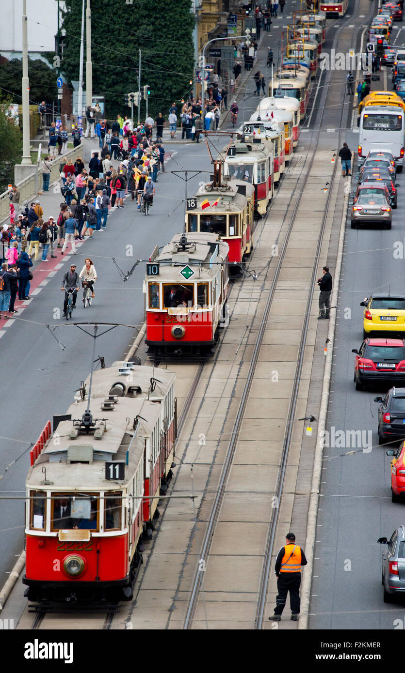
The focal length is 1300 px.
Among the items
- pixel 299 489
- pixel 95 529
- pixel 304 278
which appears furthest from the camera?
pixel 304 278

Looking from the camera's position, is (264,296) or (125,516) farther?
(264,296)

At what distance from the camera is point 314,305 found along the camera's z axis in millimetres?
43844

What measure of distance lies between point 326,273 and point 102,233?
45.9 feet

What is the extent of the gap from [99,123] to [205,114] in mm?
11826

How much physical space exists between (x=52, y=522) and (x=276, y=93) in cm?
6020

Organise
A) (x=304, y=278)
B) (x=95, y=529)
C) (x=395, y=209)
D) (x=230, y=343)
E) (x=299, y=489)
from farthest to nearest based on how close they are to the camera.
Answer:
(x=395, y=209)
(x=304, y=278)
(x=230, y=343)
(x=299, y=489)
(x=95, y=529)

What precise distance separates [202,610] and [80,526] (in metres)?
2.76

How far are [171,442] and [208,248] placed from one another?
463 inches

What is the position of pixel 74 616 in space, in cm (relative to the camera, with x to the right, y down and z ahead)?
(-221, 486, 2253)

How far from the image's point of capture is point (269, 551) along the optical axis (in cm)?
2561

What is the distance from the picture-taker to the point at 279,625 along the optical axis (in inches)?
872

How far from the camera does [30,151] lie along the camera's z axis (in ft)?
226

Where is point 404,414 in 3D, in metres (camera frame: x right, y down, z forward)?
(4.81, 1.86, 30.91)

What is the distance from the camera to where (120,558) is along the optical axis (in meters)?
22.3

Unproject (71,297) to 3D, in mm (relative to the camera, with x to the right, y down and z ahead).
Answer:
(-4089, -1215, 40469)

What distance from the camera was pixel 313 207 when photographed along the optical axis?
5891 centimetres

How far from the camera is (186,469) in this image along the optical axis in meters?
30.1

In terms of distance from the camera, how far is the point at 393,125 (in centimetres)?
6656

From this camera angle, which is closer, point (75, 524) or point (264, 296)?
point (75, 524)

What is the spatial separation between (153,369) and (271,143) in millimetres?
32587

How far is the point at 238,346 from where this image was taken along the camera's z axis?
3956 centimetres

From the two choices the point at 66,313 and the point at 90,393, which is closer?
the point at 90,393
